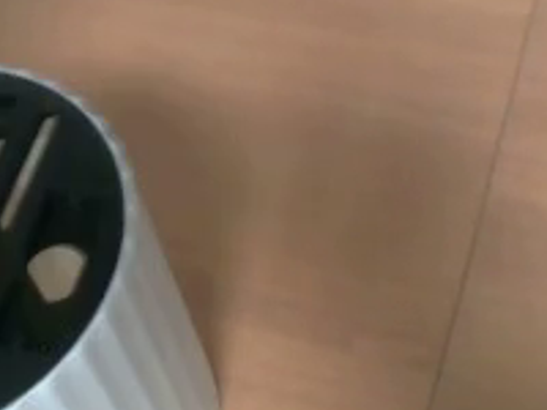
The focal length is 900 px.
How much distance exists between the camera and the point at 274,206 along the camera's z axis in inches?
20.56

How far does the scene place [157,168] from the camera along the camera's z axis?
0.54m

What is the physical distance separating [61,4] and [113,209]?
1.317 ft

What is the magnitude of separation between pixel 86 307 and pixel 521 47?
40.0 cm

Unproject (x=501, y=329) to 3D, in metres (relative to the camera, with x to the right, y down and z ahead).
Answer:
(0.119, 0.065, 0.472)

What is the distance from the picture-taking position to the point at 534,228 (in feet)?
1.66

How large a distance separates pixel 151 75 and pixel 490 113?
21.8 centimetres

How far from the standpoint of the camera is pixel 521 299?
482mm

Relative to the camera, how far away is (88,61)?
1.984ft

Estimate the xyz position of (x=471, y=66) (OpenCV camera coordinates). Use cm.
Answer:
(12.4, -8.7, 56.9)

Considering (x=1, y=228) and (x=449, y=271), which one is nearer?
(x=1, y=228)

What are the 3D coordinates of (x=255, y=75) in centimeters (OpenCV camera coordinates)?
(-1.2, -8.4, 58.1)

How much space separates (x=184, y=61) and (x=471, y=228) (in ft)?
0.72

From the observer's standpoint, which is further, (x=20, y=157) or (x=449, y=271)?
(x=449, y=271)

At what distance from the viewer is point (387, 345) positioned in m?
0.47

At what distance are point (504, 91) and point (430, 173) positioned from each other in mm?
79

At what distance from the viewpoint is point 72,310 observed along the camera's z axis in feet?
0.86

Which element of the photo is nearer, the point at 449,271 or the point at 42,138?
the point at 42,138

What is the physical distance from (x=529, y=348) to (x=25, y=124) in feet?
0.95

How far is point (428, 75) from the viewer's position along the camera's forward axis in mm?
568

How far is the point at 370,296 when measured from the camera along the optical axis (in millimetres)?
487
